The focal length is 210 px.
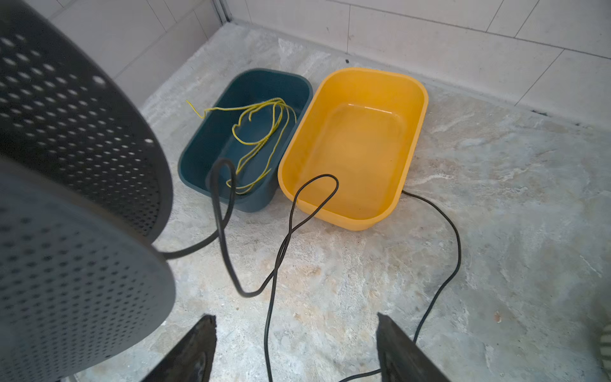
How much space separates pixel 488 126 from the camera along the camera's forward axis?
346 mm

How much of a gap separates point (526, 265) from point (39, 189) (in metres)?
0.418

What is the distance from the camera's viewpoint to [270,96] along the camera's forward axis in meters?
0.431

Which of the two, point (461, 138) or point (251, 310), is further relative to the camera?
point (461, 138)

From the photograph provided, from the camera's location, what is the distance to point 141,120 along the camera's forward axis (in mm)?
103

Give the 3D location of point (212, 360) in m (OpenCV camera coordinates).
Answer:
(-0.034, 0.060, 0.089)

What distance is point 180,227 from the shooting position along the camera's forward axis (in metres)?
0.377

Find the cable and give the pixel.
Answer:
(291,230)

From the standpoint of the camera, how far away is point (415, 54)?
41.1 cm

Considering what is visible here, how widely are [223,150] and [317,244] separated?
0.248m

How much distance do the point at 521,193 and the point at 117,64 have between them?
823 mm

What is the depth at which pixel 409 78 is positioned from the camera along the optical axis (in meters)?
0.325

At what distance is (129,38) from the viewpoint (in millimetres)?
508

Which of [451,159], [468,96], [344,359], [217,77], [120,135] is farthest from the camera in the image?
[217,77]

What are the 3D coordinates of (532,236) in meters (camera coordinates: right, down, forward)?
(0.309, 0.037, 0.278)

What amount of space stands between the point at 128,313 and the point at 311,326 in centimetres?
23.0

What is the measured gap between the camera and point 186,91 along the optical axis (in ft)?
1.691
